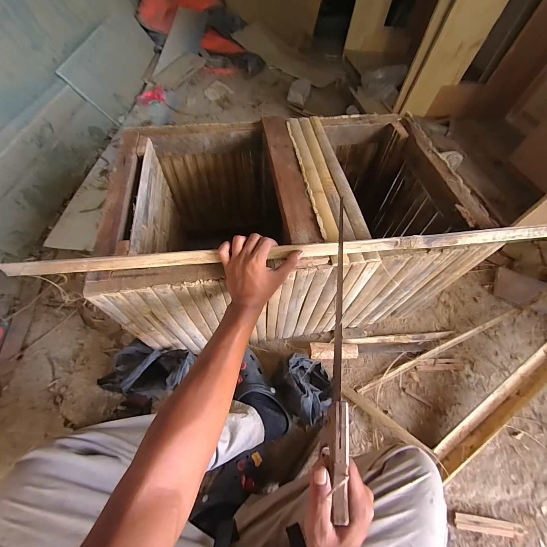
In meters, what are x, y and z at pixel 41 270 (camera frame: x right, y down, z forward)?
(-0.360, -0.005, 0.406)

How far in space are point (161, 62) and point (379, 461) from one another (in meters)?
2.29

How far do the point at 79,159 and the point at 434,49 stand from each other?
5.653 ft

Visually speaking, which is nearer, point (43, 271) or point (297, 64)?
point (43, 271)

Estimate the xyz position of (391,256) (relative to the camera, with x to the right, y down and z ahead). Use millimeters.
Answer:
(218, -31, 484)

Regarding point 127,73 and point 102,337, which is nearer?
point 102,337

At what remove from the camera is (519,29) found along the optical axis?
1261 mm

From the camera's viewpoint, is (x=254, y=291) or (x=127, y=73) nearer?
(x=254, y=291)

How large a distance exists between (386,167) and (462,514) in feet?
3.04

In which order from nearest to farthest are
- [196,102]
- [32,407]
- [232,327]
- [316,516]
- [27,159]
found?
[316,516] < [232,327] < [32,407] < [27,159] < [196,102]

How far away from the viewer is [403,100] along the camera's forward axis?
1.46 m

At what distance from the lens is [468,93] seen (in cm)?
136.7

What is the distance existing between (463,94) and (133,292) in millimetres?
1841

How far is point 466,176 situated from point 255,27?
1.90m

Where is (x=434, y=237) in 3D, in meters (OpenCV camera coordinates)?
(0.285, -0.064, 0.461)

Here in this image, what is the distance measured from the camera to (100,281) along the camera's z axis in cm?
43.8

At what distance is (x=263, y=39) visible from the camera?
1.96 meters

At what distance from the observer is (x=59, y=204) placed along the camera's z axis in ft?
3.38

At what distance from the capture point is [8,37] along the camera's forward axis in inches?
39.60

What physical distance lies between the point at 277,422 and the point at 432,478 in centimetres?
32.3

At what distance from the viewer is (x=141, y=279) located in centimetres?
43.8

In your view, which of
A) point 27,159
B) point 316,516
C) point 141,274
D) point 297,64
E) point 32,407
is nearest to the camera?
point 316,516

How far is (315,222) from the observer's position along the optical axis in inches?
19.35
